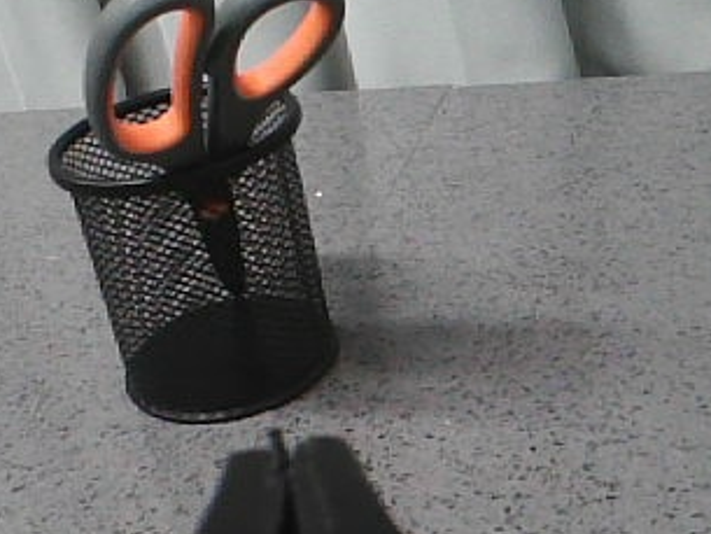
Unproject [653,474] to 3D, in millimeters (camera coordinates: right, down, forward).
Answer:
(87, 60, 343)

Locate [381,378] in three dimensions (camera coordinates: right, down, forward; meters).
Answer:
(0.009, 0.040, 0.408)

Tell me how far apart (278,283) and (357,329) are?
2.29 inches

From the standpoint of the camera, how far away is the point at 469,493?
0.35 m

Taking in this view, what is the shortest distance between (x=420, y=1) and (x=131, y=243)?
1.065 ft

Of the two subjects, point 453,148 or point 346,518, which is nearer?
point 346,518

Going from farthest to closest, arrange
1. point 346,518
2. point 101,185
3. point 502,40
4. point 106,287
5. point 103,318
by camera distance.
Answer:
1. point 502,40
2. point 103,318
3. point 106,287
4. point 101,185
5. point 346,518

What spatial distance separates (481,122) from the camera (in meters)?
0.60

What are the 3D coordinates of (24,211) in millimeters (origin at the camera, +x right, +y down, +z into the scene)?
(-176, -30, 599)

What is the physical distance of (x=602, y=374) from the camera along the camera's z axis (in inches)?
15.34

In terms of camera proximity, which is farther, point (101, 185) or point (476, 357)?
point (476, 357)

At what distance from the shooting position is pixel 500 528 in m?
0.33

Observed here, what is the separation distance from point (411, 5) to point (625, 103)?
137mm

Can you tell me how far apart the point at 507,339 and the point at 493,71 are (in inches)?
10.52

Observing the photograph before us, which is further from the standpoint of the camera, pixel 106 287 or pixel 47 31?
pixel 47 31

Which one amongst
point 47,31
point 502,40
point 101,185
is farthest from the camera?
point 47,31

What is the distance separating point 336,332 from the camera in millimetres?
441

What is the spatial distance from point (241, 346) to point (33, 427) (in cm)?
9.0

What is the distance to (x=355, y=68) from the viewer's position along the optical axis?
2.246ft

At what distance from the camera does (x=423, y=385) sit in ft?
1.32

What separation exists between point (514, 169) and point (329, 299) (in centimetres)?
13.0

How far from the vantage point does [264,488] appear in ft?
0.33

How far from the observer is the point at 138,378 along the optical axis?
15.87 inches
